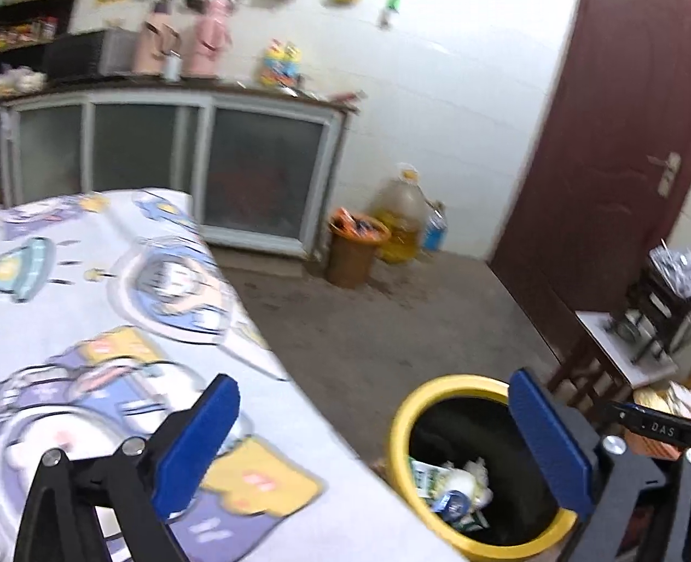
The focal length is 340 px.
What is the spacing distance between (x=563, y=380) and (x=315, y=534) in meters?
1.056

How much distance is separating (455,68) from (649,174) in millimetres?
1135

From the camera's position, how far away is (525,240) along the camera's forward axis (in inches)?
69.17

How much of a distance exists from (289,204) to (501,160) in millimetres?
1329

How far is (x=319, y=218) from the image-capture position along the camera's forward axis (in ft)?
4.310

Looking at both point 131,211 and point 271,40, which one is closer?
point 131,211

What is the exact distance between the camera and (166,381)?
0.274 metres

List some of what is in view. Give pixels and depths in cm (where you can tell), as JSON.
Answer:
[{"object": "yellow-rimmed trash bin", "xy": [429, 389], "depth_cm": 41.4}, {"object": "cartoon-print tablecloth", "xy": [73, 291]}]

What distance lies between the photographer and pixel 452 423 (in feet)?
1.510

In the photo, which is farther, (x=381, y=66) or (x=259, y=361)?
(x=381, y=66)

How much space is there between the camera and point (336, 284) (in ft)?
4.912

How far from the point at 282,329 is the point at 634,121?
174.4 centimetres

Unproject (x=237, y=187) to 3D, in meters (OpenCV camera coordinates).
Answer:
(-0.427, -0.363, 1.239)

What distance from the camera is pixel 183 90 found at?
0.978 m

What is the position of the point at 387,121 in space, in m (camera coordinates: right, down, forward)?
(0.209, -0.848, 1.645)

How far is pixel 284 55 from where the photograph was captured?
4.377 feet

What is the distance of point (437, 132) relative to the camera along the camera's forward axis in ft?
5.546

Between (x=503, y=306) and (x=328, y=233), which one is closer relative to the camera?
(x=328, y=233)
